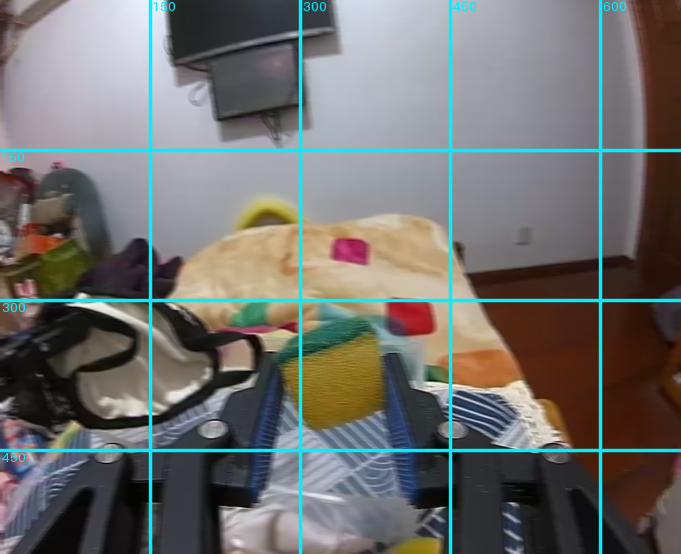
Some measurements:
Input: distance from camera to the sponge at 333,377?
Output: 10.6 cm.
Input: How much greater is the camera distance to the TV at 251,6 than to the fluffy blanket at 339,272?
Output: 40.1 cm.
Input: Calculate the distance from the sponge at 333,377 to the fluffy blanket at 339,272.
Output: 61.6 cm.
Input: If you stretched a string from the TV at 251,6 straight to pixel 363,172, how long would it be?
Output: 91.6 cm.
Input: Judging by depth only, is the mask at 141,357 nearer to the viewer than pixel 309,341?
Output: No.
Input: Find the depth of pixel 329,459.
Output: 26.9 cm.
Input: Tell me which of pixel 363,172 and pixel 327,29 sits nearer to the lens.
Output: Pixel 327,29.
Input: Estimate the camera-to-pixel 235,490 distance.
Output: 6.0 cm.
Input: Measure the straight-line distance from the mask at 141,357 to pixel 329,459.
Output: 17.5 cm.
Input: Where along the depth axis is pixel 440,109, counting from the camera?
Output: 139.5 cm.
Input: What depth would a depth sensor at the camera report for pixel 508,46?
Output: 124.2 cm.
